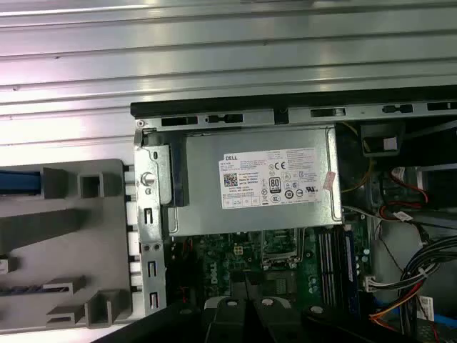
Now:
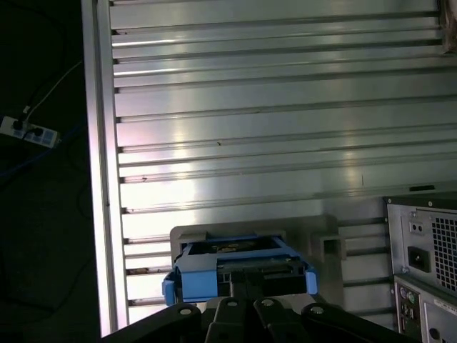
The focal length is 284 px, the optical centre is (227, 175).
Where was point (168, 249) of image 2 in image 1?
out of view
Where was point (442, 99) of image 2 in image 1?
[238, 45]
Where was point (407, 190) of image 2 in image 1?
hidden
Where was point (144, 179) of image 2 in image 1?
out of view
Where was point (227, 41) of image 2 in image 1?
out of view
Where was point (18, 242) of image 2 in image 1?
out of view
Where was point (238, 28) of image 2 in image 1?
out of view
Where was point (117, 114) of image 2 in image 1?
out of view
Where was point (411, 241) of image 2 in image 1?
hidden
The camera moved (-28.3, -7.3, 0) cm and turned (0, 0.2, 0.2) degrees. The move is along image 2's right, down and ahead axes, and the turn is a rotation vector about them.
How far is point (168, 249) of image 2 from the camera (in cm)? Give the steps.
Match in image 1: out of view, so can't triangulate
Depth ≈ 36.8 cm
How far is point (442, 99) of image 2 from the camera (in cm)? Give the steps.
Match in image 1: (238, 45)
Lens distortion: small
With the camera's turn undone = (238, 45) rotated by (0, -0.2, -0.2) degrees = (237, 45)
Parallax in x = 237 - 442 = -205 px
Pixels from centre = 237 - 227 = 10 px
Depth = (focal length · move right - pixels from centre · move ahead) / parallax = (284 · (-28.3) - 10 · 0) / (-205) = (-8037.2 - 0) / (-205) = -8037.2 / (-205) = 39.2 cm
